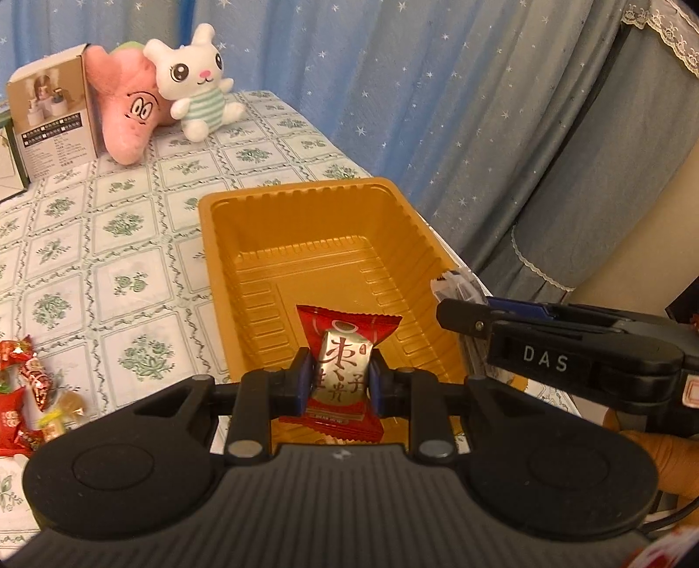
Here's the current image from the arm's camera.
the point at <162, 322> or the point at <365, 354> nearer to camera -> point at <365, 354>
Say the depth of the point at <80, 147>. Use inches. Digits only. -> 14.3
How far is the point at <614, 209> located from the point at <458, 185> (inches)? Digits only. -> 23.1
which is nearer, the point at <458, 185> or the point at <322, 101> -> point at <322, 101>
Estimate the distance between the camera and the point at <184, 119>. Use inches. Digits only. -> 16.7
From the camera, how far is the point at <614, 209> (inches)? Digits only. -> 30.7
